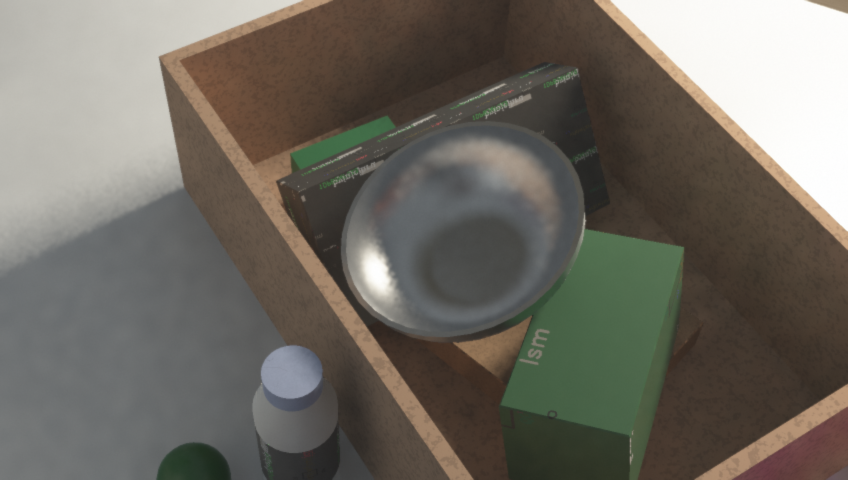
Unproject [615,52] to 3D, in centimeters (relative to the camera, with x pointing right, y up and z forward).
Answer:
(11.9, 11.6, 74.5)

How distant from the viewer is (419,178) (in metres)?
0.684

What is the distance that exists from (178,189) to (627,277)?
0.319m

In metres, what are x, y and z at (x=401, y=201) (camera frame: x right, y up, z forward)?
(-0.013, 0.022, 0.683)

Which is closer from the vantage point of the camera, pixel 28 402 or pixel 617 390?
pixel 617 390

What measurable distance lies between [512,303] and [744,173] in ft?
0.521

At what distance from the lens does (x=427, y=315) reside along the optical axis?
2.127 feet

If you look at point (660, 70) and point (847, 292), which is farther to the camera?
point (660, 70)

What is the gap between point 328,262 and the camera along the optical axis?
0.684 metres

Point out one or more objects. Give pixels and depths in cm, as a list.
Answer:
- box [594,364]: 59.9 cm
- bowl [464,232]: 67.5 cm

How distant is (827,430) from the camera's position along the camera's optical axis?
0.590 meters

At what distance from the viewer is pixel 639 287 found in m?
0.626

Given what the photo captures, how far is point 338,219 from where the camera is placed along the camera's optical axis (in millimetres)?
680

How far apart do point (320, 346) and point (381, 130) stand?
6.87 inches

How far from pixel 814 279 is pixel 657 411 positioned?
0.387 ft

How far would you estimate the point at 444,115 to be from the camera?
2.359 ft

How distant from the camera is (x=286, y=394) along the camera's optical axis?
58.1 centimetres

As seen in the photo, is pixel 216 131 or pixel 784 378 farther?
pixel 784 378
